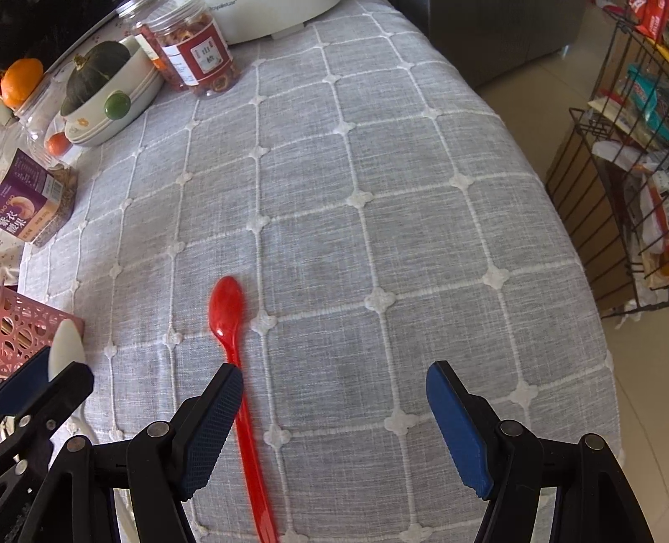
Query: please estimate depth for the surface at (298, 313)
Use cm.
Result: Around 18.6 centimetres.
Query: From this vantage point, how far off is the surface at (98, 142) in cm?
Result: Around 27.8 centimetres.
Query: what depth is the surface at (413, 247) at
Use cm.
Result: Around 18.5 centimetres.
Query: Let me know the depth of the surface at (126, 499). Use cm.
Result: Around 16.0 centimetres.
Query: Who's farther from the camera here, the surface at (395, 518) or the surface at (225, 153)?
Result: The surface at (225, 153).
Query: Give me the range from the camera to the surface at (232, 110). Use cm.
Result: Around 25.7 centimetres.
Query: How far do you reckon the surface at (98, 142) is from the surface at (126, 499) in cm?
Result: Around 40.0 centimetres.
